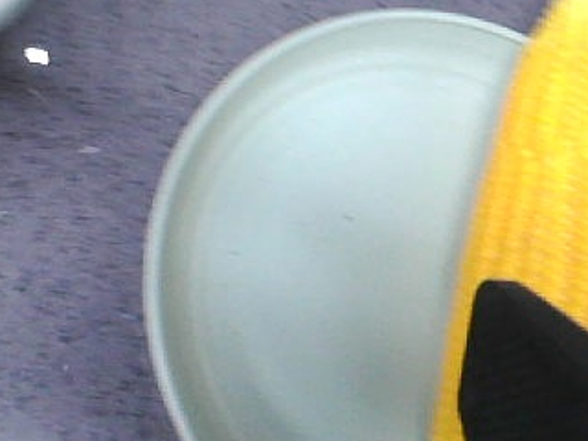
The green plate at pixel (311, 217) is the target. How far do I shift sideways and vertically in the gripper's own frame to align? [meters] Right 0.042 meters and down 0.081 meters
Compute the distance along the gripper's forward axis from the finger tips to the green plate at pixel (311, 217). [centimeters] 19.0 centimeters
